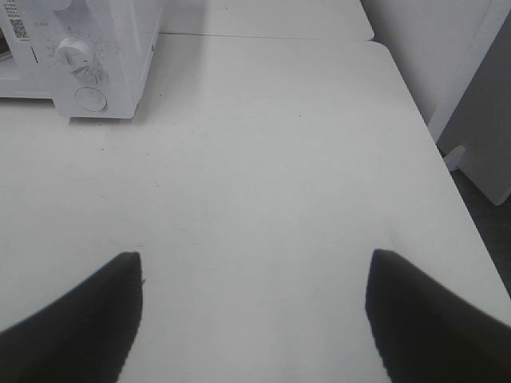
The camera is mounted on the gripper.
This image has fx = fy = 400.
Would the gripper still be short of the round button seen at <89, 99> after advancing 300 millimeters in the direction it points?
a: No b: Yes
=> b
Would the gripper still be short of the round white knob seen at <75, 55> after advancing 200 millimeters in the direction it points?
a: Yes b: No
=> a
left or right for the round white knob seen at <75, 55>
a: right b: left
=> b
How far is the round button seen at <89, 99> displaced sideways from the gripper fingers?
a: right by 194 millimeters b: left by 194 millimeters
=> b
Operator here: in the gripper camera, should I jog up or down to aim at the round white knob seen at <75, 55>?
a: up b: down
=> a
